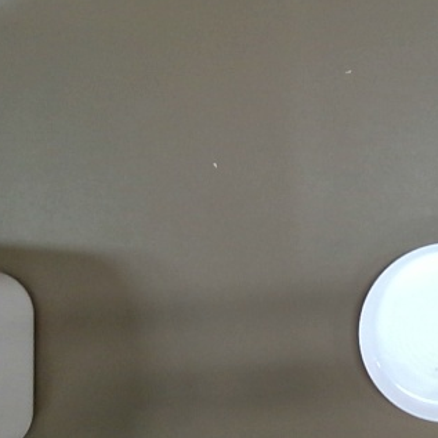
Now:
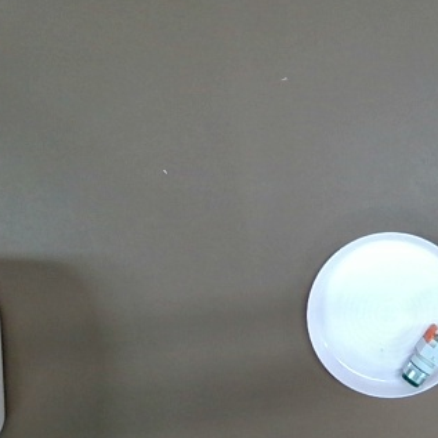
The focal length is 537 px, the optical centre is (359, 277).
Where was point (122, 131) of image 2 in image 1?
[172, 120]
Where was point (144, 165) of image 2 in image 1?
[194, 157]
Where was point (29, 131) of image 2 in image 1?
[76, 116]
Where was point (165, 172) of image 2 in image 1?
[215, 165]
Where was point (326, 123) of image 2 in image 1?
[391, 121]
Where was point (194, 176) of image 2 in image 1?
[246, 171]
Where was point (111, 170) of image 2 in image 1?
[158, 161]
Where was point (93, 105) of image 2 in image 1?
[144, 91]
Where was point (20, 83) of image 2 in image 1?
[69, 65]
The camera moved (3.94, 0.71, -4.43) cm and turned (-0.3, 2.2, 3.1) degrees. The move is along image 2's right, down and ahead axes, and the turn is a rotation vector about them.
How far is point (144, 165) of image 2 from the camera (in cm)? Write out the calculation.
Match in image 1: (194, 157)
Lens distortion: small
Corrected for the turn = (194, 157) rotated by (0.3, -2.2, -3.1) degrees = (165, 162)
Parallax in x = 165 - 144 = 21 px
Pixels from centre = 165 - 359 = -194 px
Depth = (focal length * move right - pixels from centre * move ahead) / parallax = (537 * 3.94 - (-194) * (-4.43)) / 21 = (2115.78 - 859.42) / 21 = 1256.36 / 21 = 59.8 cm
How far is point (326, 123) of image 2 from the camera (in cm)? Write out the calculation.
Match in image 1: (391, 121)
Lens distortion: small
Corrected for the turn = (391, 121) rotated by (0.3, -2.2, -3.1) degrees = (362, 117)
Parallax in x = 362 - 326 = 36 px
Pixels from centre = 362 - 359 = 3 px
Depth = (focal length * move right - pixels from centre * move ahead) / parallax = (537 * 3.94 - 3 * (-4.43)) / 36 = (2115.78 - (-13.29)) / 36 = 2129.07 / 36 = 59.1 cm
